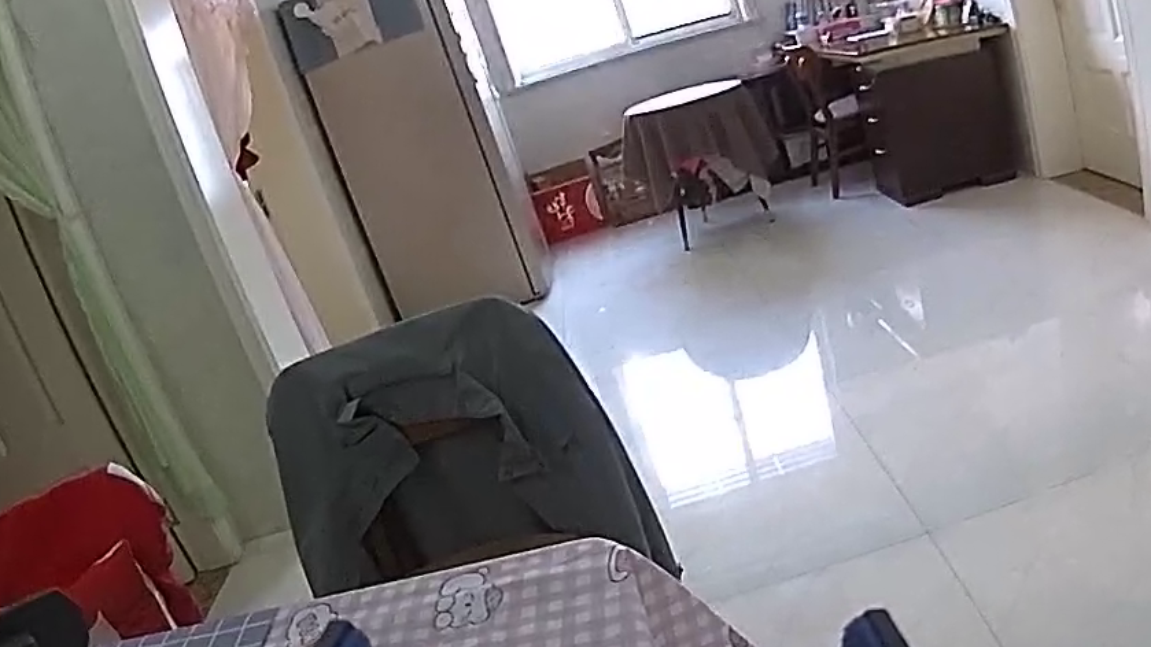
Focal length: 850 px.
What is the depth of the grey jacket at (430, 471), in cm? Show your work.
Physical size ≈ 55.1 cm
Opposite edges: (287, 506), (613, 427)
Apparent size = √((613 - 287)² + (506 - 427)²) = 335 px
Depth = focal length × physical size / apparent size = 850 × 55.1 / 335 = 139.8 cm
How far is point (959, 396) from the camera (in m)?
2.12
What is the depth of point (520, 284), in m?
3.99
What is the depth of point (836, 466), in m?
2.04
